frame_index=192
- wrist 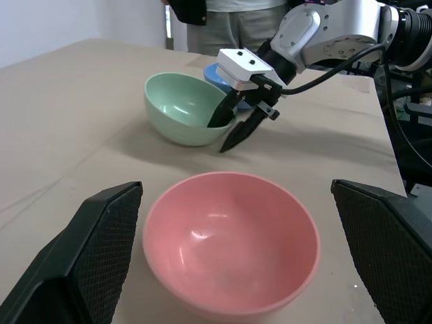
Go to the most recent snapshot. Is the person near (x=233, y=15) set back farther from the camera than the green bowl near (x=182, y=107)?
Yep
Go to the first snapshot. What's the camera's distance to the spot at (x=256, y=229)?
Approximately 0.259 m
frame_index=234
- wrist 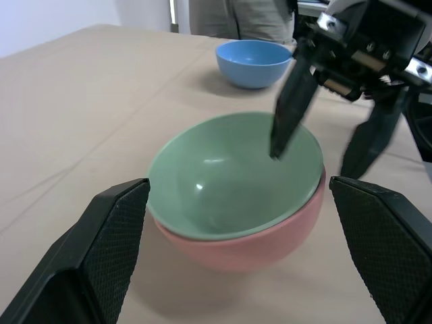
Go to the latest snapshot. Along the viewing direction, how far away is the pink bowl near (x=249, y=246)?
Approximately 0.141 m
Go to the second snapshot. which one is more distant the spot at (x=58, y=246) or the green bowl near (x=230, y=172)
The green bowl near (x=230, y=172)
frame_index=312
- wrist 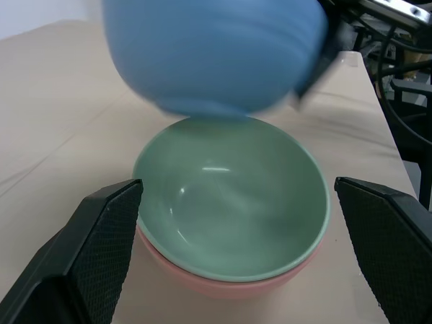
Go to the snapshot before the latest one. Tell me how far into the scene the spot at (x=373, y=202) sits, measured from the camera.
Approximately 0.075 m
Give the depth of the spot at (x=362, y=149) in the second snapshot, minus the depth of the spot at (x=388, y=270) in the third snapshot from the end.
0.078 m
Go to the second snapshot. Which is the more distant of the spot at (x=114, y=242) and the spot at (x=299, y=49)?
The spot at (x=299, y=49)
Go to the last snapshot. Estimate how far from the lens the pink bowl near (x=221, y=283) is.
Approximately 0.144 m
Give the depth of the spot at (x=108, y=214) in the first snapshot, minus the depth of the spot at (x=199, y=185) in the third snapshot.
-0.173 m
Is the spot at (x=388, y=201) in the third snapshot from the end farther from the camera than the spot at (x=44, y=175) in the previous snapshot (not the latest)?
Nope
